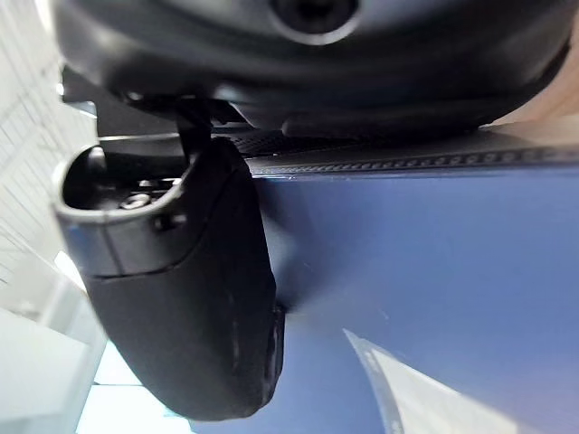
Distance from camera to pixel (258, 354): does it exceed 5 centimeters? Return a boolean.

true

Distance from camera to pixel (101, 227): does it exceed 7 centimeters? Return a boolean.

false

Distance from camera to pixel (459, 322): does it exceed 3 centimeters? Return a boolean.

true

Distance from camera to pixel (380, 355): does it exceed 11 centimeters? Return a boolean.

false

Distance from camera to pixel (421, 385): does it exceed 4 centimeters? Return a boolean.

true

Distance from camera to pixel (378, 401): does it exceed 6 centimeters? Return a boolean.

true

